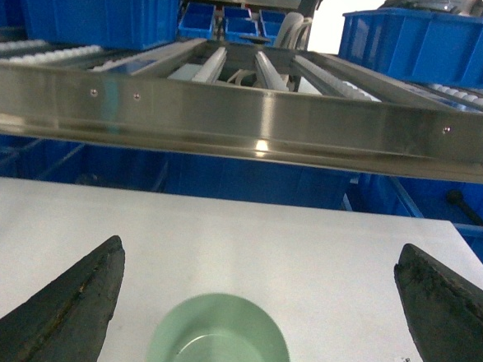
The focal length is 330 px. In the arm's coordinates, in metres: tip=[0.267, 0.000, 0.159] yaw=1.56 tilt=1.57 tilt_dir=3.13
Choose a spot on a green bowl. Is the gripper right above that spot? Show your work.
Green bowl: at (213, 328)
Going straight down, the gripper lands: below the image
Gap right in the image ≈ -0.012 m
Gap up in the image ≈ 0.136 m
Image right, in the arm's axes = (cos(yaw), sin(yaw)) = (cos(1.56), sin(1.56)) = (0.011, 1.000)
Image up, in the arm's axes = (-sin(yaw), cos(yaw)) = (-1.000, 0.011)
Move = gap right × image right + gap up × image up = -0.012 × (0.011, 1.000) + 0.136 × (-1.000, 0.011) = (-0.136, -0.011) m
Target = tip + move = (0.267, 0.000) + (-0.136, -0.011) = (0.131, -0.011) m
Distance to move = √((-0.136)² + (-0.011)²) = 0.136 m
Lined up (within 0.02 m)? 0.136 ≥ 0.02, so no
